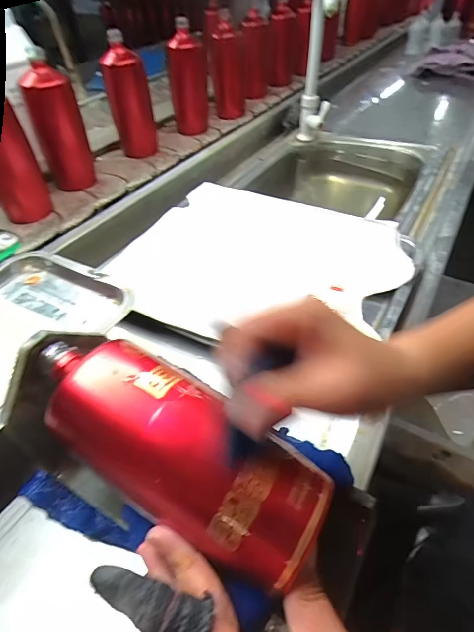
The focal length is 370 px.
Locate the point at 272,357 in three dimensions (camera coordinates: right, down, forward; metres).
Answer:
(0.019, 0.022, 0.196)

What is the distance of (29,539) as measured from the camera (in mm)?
291

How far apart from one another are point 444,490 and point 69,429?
0.410m

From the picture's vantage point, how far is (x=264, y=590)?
202 millimetres

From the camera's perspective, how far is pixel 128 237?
0.761 metres

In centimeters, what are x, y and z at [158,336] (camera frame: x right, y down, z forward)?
(-9.1, 2.4, 43.1)

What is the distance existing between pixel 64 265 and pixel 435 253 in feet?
1.577

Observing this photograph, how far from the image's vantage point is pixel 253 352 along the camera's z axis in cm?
19.4

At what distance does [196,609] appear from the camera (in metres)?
0.163

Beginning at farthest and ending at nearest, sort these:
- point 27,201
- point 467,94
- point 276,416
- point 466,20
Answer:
point 466,20, point 467,94, point 27,201, point 276,416

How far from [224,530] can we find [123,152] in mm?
809

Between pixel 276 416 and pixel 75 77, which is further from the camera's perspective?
pixel 75 77

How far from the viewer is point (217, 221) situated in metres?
0.650

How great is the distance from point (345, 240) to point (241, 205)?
18.8cm

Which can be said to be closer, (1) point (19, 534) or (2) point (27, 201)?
(1) point (19, 534)

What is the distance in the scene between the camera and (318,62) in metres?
1.189

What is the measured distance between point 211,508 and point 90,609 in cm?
13.8

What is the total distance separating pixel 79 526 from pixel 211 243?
483 mm

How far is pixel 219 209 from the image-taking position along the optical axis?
0.645 meters

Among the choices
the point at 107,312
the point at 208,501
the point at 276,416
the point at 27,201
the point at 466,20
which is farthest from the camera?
the point at 466,20

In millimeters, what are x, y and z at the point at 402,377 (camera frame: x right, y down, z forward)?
(95, 36, 214)

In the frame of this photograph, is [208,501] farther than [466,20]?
No

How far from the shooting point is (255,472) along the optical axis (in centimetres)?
20.1
